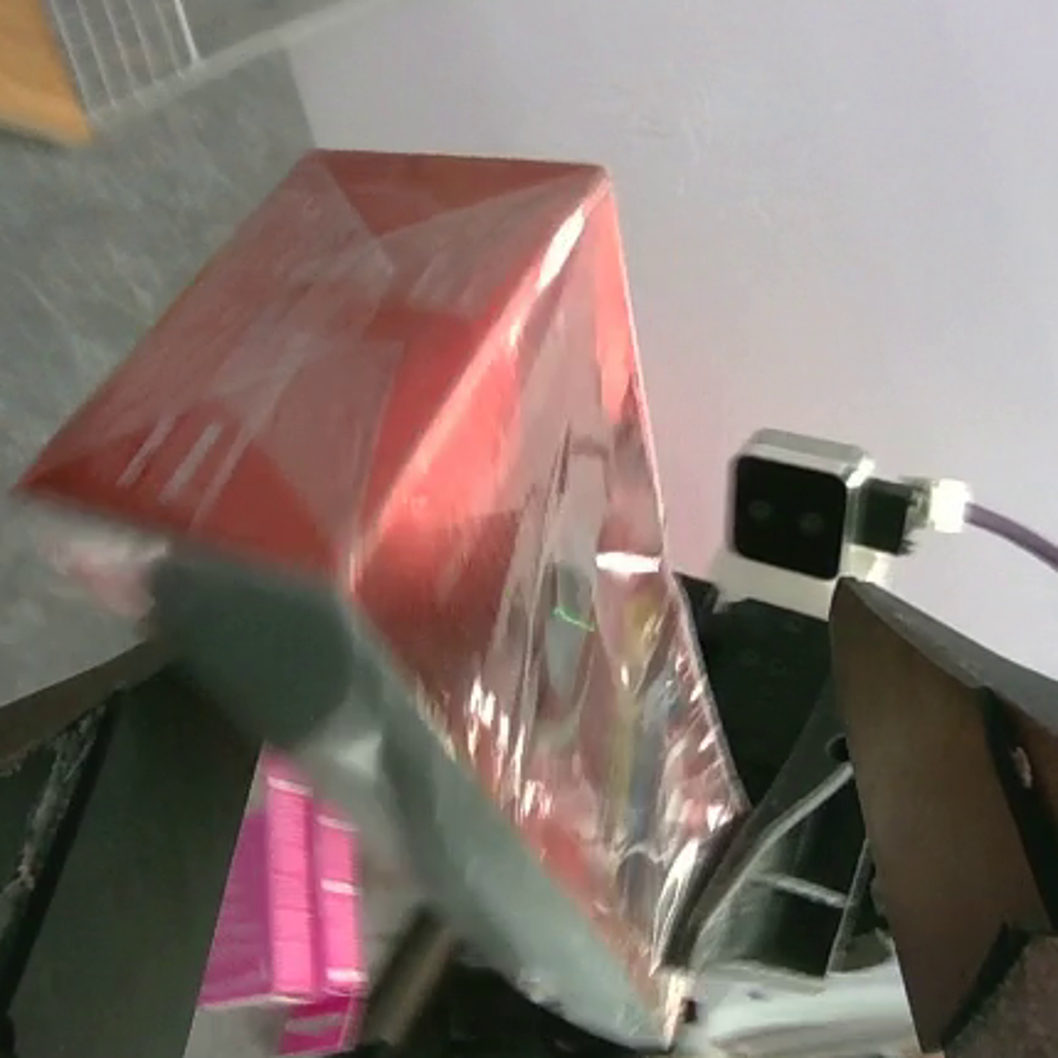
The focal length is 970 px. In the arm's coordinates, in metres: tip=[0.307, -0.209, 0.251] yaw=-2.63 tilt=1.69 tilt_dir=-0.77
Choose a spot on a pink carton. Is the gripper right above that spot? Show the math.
Pink carton: at (289, 940)
Going straight down, the gripper lands at: (553, 607)
Error right in the image ≈ 0.219 m (measured parallel to the ground, though from here the point appears left of the landing spot)
Error up in the image ≈ 0.125 m (measured parallel to the ground, though from here the point appears below the landing spot)
Image right, in the arm's axes = (cos(yaw), sin(yaw)) = (cos(-2.63), sin(-2.63)) = (-0.872, -0.490)
Image up, in the arm's axes = (-sin(yaw), cos(yaw)) = (0.490, -0.872)
Move = error right × image right + error up × image up = 0.219 × (-0.872, -0.490) + 0.125 × (0.490, -0.872) = (-0.130, -0.216) m
Goal = tip + move = (0.307, -0.209) + (-0.130, -0.216) = (0.177, -0.425) m
Length of the move = √((-0.130)² + (-0.216)²) = 0.252 m
Lined up (within 0.02 m)? 0.252 ≥ 0.02, so no
